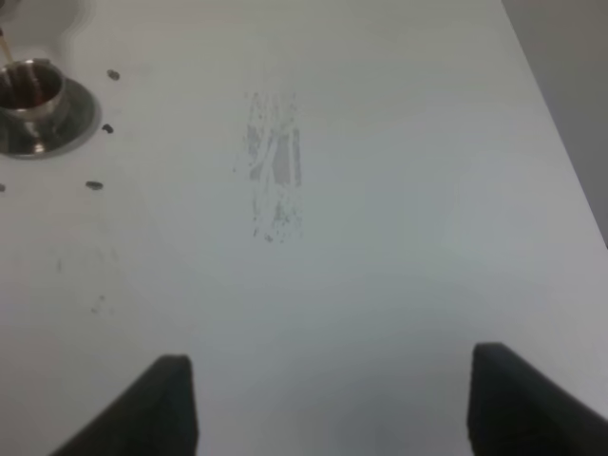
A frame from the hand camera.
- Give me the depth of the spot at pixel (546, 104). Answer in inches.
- 22.3 in
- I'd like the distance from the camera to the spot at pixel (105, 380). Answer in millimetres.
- 355 mm
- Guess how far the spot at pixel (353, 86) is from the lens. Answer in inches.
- 21.4 in
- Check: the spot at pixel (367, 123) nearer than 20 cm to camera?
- nope
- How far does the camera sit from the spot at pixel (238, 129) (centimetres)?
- 49.5 cm
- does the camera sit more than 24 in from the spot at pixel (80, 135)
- nope
